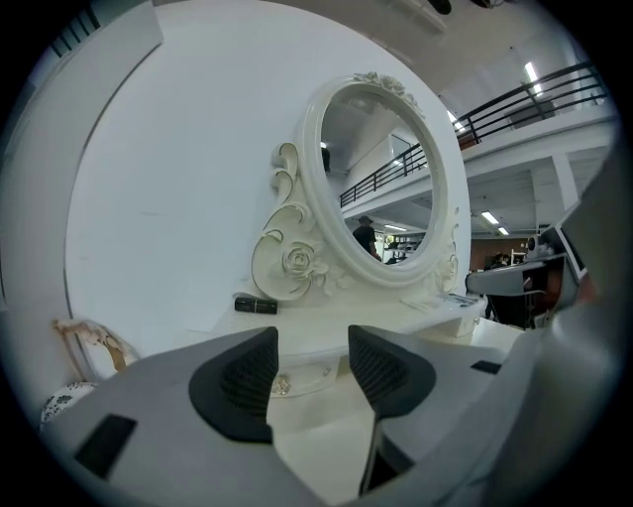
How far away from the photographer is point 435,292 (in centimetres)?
39.4

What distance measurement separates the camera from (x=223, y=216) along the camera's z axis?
260mm

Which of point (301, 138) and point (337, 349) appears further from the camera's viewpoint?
point (301, 138)

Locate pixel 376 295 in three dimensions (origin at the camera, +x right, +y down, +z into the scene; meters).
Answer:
(0.142, 0.098, 0.331)

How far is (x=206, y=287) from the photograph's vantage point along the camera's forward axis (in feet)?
0.84

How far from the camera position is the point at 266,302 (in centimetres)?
24.0

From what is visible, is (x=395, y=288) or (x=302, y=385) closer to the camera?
(x=302, y=385)

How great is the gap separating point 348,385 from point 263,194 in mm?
372

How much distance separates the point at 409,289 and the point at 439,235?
20.2cm

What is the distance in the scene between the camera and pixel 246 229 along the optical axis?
27.4 cm

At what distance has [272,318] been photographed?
223 millimetres

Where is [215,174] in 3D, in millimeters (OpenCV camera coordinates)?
(-208, -163, 248)

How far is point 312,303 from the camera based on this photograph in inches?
11.33

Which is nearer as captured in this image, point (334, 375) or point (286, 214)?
point (334, 375)

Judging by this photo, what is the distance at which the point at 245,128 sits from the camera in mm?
255

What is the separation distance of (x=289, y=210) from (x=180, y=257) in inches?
9.51

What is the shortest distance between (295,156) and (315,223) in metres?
0.14
